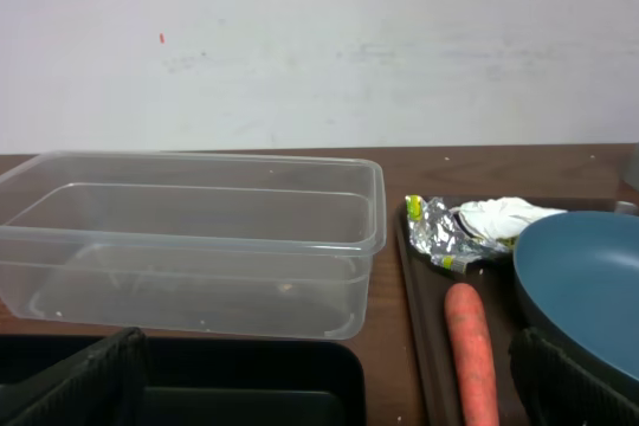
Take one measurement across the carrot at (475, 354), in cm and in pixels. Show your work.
Real span ≈ 2.6 cm
Edges: (453, 358), (491, 352)
Span in pixels = √((491 − 453)² + (358 − 352)²) = 38 px
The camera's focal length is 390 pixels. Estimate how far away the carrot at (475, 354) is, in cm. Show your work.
Depth = focal length × real span ÷ span in pixels = 390 × 2.6 ÷ 38 = 26.7 cm
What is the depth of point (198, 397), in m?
0.257
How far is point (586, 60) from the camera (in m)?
0.560
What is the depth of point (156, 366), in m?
0.255
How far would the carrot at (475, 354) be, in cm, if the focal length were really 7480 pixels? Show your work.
Depth = focal length × real span ÷ span in pixels = 7480 × 2.6 ÷ 38 = 511.8 cm
